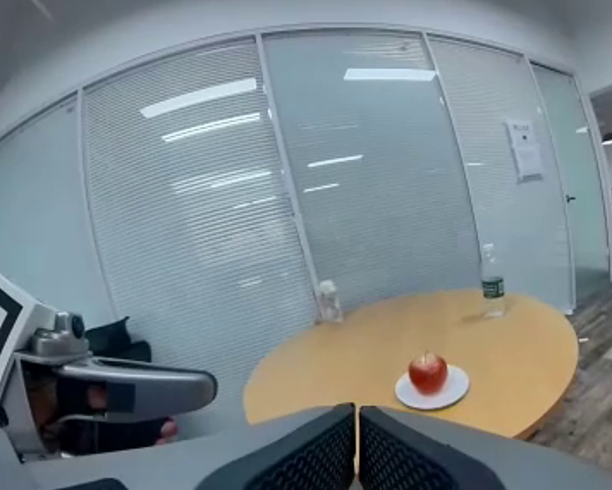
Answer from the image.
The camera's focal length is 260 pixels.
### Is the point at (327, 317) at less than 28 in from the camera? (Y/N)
N.

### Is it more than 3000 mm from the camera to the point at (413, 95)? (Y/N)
N.

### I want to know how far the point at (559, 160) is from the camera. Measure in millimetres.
1583 mm.

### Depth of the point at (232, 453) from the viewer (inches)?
2.4 in.

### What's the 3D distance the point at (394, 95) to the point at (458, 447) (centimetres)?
174.1 cm.

